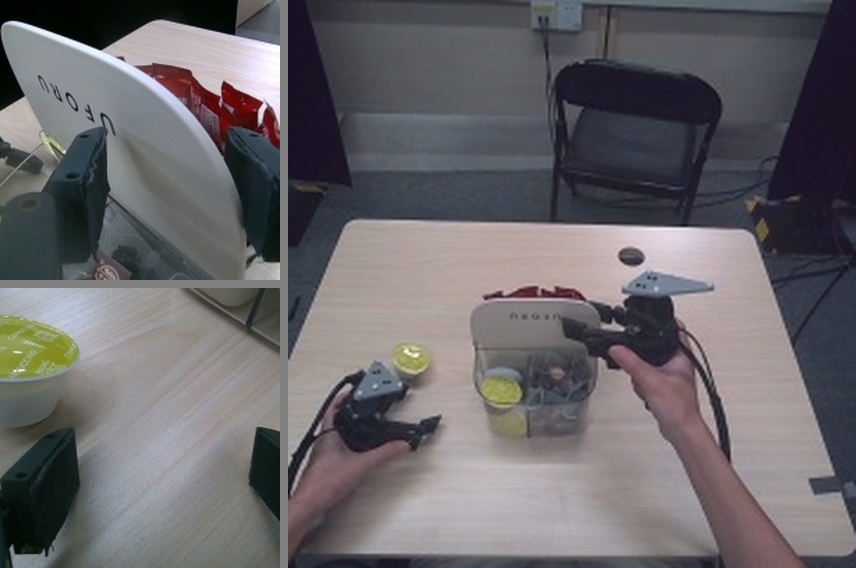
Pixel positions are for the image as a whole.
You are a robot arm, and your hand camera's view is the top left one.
Work out how far the surface at x=154, y=67 is from the white lid at x=152, y=146.
Answer:
The surface at x=154, y=67 and the white lid at x=152, y=146 are 10.5 cm apart.
Give me the range from the camera to the white lid at x=152, y=146.
Answer:
The white lid at x=152, y=146 lies at roughly 9.4 cm from the camera.
Estimate depth: the surface at x=190, y=66.
Answer:
The camera is separated from the surface at x=190, y=66 by 47.7 cm.
What depth does the camera see the surface at x=262, y=63 at?
Answer:
The surface at x=262, y=63 has a depth from the camera of 43.7 cm.
